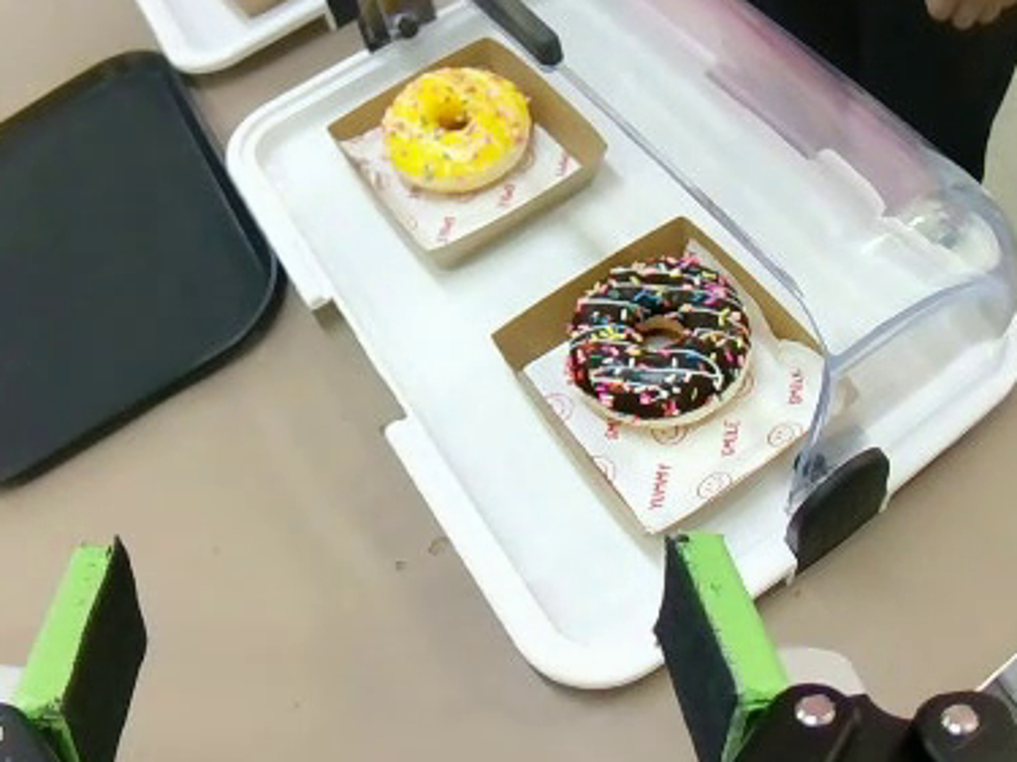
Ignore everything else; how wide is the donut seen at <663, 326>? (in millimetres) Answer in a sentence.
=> Measured across, the donut seen at <663, 326> comes to 90 millimetres.
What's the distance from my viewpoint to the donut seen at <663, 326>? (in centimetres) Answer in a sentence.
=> The distance between the lens and the donut seen at <663, 326> is 48.4 centimetres.
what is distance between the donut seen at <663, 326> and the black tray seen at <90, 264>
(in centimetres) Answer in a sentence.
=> A string stretched from the donut seen at <663, 326> to the black tray seen at <90, 264> would measure 40.6 centimetres.
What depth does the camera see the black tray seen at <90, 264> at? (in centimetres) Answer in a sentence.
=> From the viewpoint of this photo, the black tray seen at <90, 264> is 66.3 centimetres away.
